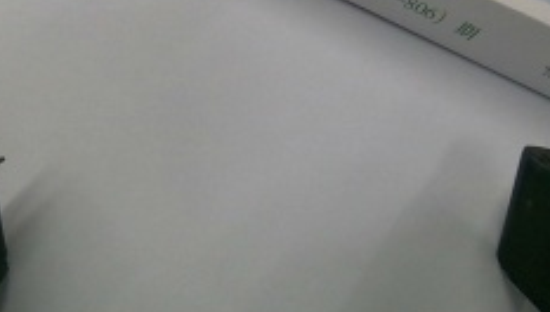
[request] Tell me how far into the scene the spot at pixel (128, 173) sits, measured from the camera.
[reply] 9.8 cm
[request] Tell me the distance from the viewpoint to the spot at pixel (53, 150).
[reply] 9.8 cm
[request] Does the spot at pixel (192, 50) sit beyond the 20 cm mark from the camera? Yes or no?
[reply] no
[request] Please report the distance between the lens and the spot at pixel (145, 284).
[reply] 9.0 cm
